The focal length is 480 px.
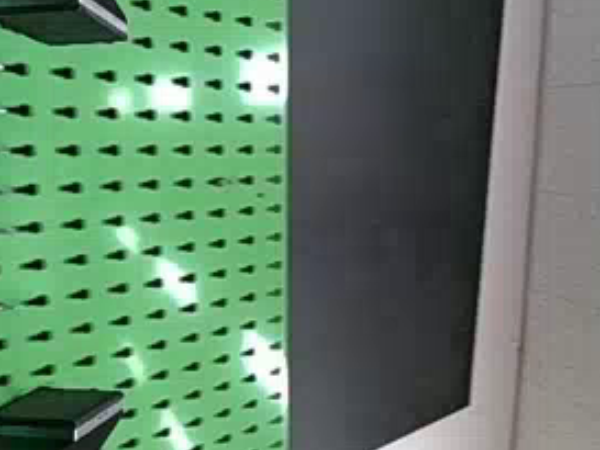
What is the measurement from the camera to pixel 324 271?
0.967m

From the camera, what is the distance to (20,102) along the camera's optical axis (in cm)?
61.6

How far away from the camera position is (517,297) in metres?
1.360

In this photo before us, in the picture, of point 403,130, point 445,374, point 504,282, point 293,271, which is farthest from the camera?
point 504,282

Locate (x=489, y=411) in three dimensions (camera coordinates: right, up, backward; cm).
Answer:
(56.7, -56.0, -137.3)

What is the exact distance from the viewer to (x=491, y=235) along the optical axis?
125.4 cm

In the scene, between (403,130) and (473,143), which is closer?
(403,130)

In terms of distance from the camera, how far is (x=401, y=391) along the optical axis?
44.97 inches

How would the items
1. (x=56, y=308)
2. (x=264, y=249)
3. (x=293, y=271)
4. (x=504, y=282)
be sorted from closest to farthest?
(x=56, y=308), (x=264, y=249), (x=293, y=271), (x=504, y=282)

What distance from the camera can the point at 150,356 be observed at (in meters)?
0.752

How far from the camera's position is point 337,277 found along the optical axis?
3.236ft

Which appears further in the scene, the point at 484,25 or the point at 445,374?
the point at 445,374

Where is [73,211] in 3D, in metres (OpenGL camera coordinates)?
(-0.300, 0.018, -0.666)

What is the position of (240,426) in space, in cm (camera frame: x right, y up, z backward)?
(-10.1, -35.4, -85.0)

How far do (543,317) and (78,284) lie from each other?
1.218m

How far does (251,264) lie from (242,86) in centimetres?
29.1

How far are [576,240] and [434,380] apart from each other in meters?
0.544

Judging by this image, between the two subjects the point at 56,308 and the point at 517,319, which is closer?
the point at 56,308

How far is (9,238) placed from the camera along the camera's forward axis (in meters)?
0.637

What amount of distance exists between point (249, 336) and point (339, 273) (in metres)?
0.248

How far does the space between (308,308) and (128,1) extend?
61.7cm

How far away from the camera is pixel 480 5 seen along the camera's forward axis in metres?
1.036

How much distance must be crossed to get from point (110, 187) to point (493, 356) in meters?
1.140
